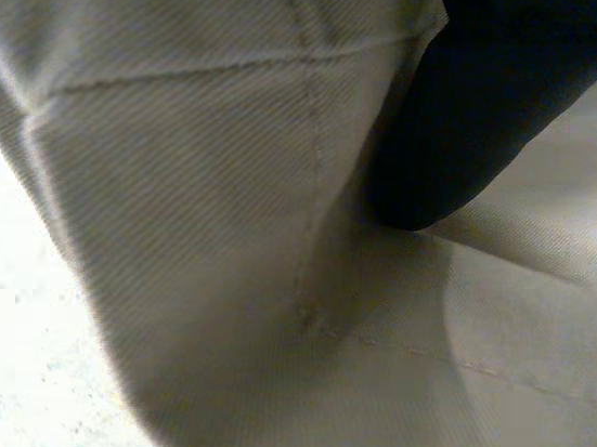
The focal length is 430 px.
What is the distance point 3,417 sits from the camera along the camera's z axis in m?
0.631

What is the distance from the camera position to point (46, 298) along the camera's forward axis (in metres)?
0.666

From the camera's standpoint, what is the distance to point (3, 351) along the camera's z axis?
2.136ft

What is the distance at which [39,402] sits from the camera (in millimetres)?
636

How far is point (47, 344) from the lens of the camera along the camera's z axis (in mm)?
653

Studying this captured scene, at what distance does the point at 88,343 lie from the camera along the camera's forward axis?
653 millimetres

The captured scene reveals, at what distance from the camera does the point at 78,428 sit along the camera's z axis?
630 mm

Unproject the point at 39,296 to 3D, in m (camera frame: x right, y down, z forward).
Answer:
(-0.414, 0.116, 0.667)

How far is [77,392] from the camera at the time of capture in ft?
2.098

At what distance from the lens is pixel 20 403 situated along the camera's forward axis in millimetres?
636
